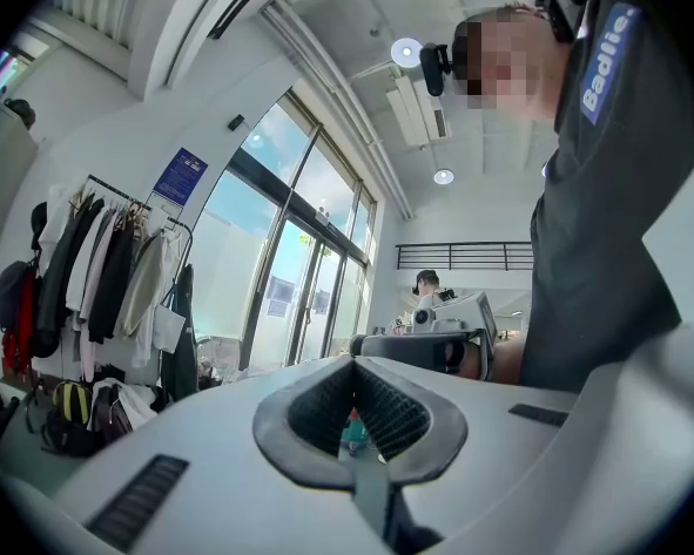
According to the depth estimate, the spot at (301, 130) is 2.47 meters from the camera.
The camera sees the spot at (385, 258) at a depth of 4.60 meters.
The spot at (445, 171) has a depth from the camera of 3.53 meters.
